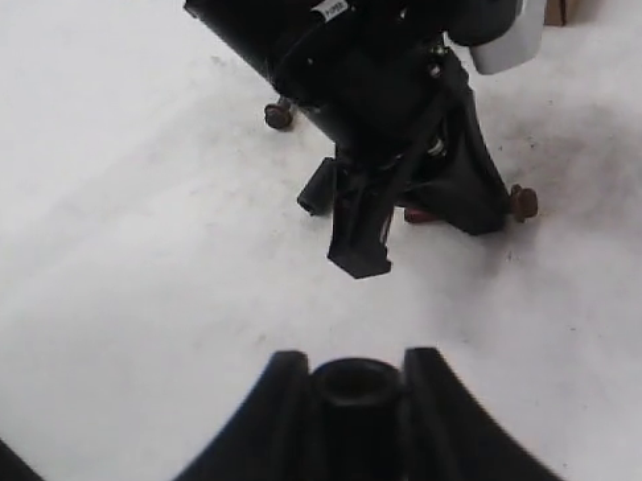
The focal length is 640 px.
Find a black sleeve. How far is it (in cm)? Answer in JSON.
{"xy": [354, 459], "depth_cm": 10.6}
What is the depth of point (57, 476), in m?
0.362
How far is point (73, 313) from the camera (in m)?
0.422
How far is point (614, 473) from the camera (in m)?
0.270
